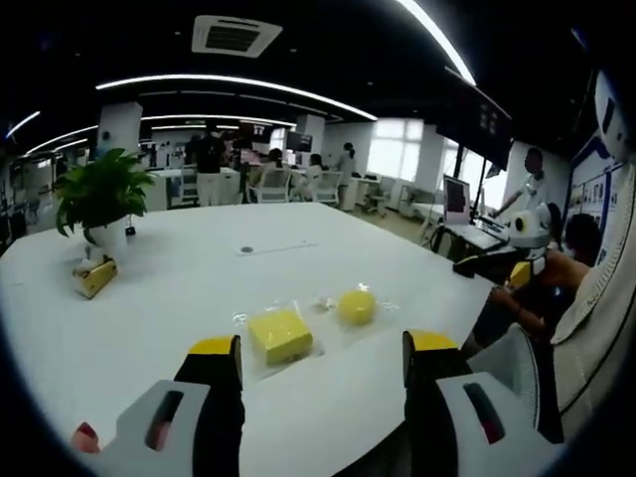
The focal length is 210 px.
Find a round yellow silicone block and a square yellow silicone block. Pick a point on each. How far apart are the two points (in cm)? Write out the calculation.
Round yellow silicone block: at (356, 307), depth: about 39.1 cm
Square yellow silicone block: at (279, 334), depth: about 29.7 cm
Offset across the image: about 13.2 cm
Depth offset = 39.1 - 29.7 = 9.4 cm
Distance = sqrt(offset across the image^2 + depth offset^2) = sqrt(13.2^2 + 9.4^2) = 16.2 cm
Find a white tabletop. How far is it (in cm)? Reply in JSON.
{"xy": [179, 298], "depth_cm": 36.4}
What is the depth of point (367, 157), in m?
5.825
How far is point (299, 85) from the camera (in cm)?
364.7
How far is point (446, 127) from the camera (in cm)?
69.6
